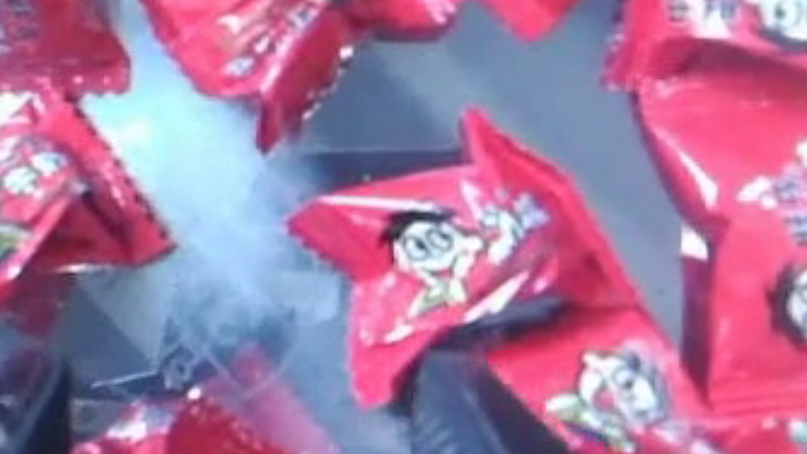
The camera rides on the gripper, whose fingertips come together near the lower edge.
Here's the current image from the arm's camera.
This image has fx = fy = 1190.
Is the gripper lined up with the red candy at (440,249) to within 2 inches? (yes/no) yes
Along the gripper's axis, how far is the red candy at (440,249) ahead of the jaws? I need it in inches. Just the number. 1.2
